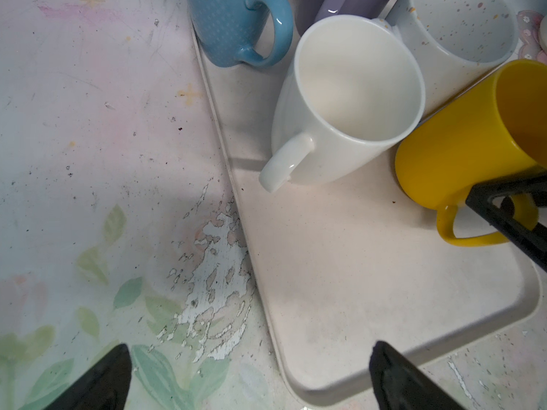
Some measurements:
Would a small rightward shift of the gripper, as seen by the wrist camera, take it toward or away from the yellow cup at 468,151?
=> Toward.
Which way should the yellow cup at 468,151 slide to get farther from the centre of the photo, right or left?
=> Right.
